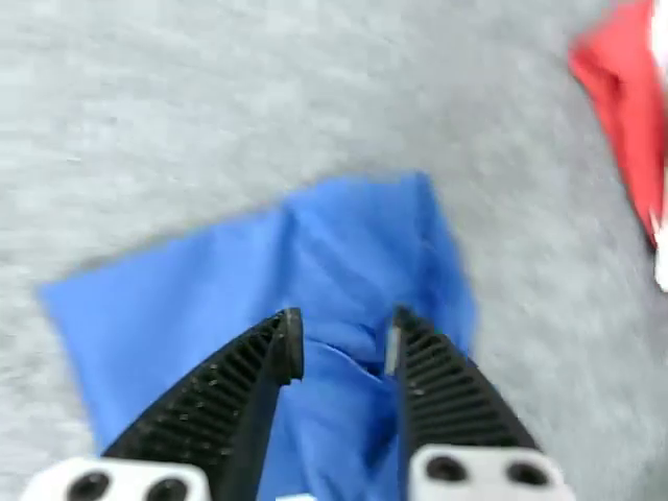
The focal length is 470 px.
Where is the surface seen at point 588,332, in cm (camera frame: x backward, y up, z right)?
(-25.7, -4.7, 14.3)

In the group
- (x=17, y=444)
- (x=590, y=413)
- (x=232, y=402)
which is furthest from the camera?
(x=590, y=413)

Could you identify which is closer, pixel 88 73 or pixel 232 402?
pixel 232 402

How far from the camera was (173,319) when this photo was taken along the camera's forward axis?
0.224 metres

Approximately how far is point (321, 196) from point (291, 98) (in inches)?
1.97

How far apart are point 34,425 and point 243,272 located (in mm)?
115

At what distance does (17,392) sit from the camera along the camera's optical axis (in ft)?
0.702

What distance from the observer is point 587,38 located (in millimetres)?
257

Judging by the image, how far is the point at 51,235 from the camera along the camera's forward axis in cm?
21.6

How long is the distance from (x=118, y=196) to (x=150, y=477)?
6.83 inches

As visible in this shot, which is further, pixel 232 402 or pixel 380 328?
pixel 380 328

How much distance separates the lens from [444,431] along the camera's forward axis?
0.084 meters

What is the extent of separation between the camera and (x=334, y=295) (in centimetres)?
23.6

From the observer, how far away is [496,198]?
0.817 ft

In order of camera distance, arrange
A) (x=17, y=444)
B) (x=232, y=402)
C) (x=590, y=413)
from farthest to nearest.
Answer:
(x=590, y=413), (x=17, y=444), (x=232, y=402)

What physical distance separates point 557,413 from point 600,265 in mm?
84

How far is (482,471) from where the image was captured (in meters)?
0.073

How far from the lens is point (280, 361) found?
11.6 centimetres

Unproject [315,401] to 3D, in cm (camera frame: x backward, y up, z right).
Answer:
(-23.3, -7.7, -0.3)

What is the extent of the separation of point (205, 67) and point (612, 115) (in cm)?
22.0

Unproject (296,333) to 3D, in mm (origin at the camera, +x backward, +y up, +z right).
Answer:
(-121, -23, -6)

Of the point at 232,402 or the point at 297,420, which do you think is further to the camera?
the point at 297,420

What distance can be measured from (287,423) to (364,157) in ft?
0.448
